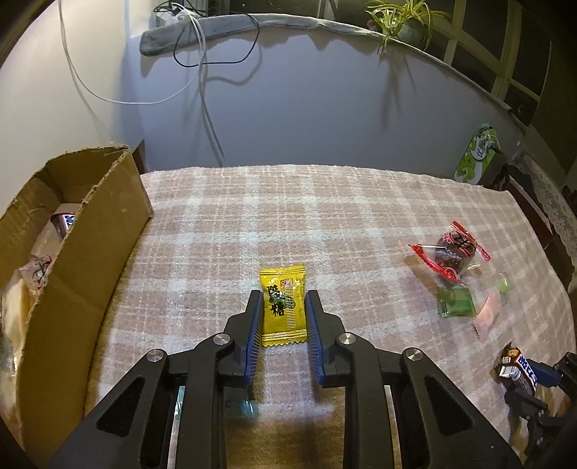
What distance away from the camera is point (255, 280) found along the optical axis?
0.449ft

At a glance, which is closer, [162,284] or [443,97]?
[162,284]

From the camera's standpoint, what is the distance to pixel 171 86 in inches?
16.19

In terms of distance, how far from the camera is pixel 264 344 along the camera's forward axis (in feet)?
0.368

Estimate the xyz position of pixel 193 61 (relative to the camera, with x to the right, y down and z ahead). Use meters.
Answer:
(-0.219, -0.427, 0.370)

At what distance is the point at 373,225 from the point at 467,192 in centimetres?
20.6

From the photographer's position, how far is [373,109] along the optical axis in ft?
1.705

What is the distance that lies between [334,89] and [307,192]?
1.517ft

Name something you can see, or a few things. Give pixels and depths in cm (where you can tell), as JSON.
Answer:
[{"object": "teal candy", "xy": [245, 410], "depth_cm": 8.8}, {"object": "cardboard box", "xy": [90, 231]}, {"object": "yellow candy packet", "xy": [283, 307], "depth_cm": 12.0}]

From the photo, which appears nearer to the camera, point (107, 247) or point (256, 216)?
point (107, 247)

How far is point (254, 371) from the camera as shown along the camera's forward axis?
0.238 ft

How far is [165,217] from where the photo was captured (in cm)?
16.2

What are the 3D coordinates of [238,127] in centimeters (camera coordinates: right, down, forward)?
(-12.5, -30.1, 54.0)

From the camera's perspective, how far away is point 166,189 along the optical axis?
181 millimetres

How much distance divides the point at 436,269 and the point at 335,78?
1.768 ft

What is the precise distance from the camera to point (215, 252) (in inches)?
5.75

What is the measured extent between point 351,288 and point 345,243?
0.118 feet

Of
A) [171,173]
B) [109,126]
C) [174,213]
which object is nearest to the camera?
[174,213]
